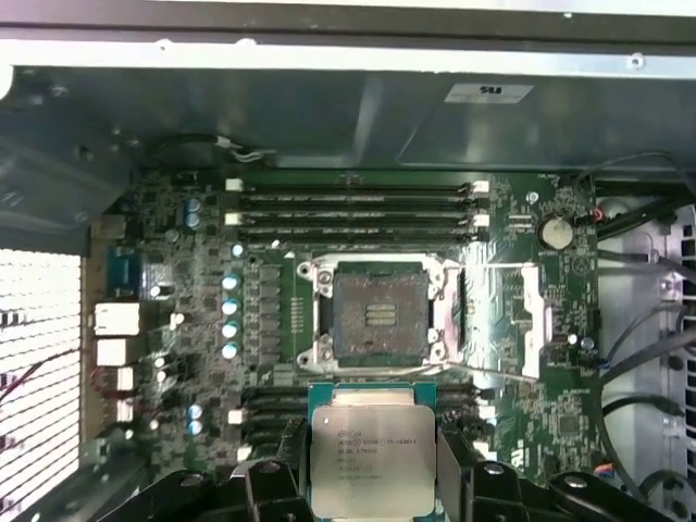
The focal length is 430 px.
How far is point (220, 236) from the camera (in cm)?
26.9
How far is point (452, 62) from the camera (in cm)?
12.4
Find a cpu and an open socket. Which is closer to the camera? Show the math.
Cpu: at (372, 456), depth ≈ 14.8 cm
Open socket: at (378, 314), depth ≈ 27.0 cm
Compare the depths: 14.8 < 27.0
Closer to the camera: cpu
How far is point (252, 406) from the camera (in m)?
0.26
